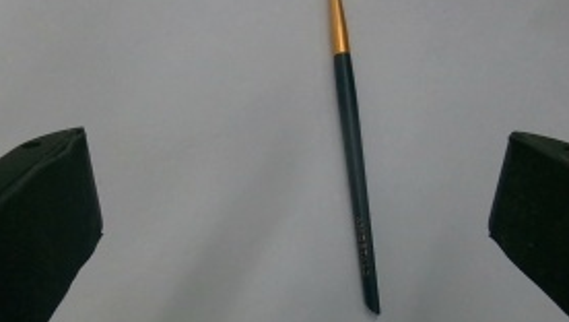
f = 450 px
Q1. How far is the pen at (353, 147) from me, looking through this camera? Tell me briefly.
A1. The depth is 19 cm.

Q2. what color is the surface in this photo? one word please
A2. gray

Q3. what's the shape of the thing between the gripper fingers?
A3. long, thin and straight

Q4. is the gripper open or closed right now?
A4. the gripper is open.

